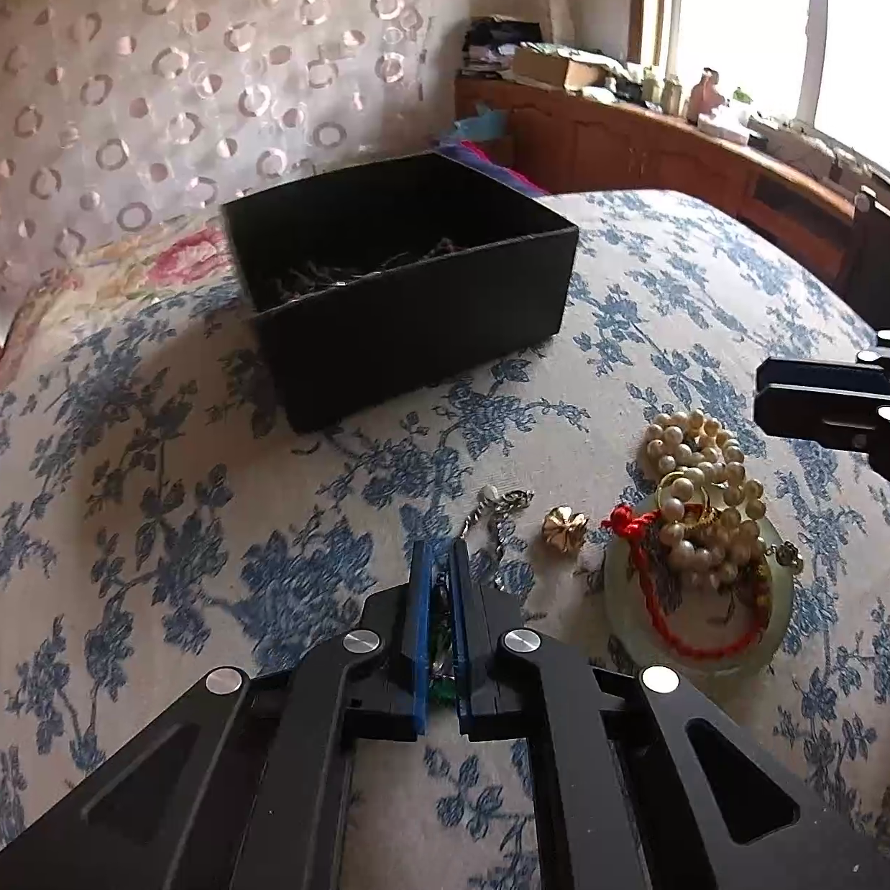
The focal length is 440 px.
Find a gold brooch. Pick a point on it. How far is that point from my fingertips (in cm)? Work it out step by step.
Where the fingertips would meet: at (439, 560), depth ≈ 13.1 cm
Gold brooch: at (564, 529), depth ≈ 13.3 cm
Forward = object depth - fingertip depth = 13.3 - 13.1 = 0.2 cm
Right of the fingertips ≈ 3.9 cm
Down from the fingertips ≈ -0.8 cm
Total distance = √(forward² + right² + down²) = √(0.2² + 3.9² + (-0.8)²) = 4.0 cm
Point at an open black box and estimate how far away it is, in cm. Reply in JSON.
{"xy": [397, 287], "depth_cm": 13.5}
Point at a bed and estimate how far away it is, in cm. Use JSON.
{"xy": [167, 474], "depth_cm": 15.4}
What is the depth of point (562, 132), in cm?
133.4
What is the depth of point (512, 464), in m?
0.155
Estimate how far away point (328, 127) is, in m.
1.561
